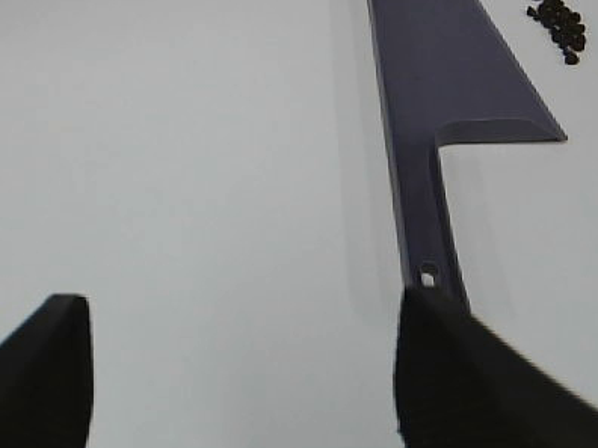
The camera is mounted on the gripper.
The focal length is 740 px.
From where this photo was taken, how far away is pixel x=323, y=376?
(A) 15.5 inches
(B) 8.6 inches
A

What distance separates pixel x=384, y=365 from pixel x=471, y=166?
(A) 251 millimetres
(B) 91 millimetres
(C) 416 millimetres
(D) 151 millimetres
D

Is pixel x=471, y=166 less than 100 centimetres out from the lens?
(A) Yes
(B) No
A

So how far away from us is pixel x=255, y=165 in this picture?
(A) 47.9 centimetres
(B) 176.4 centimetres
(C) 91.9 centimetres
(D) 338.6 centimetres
A

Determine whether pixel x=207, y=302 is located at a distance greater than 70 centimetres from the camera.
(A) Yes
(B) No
B

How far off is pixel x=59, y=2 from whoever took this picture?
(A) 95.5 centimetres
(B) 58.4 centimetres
B

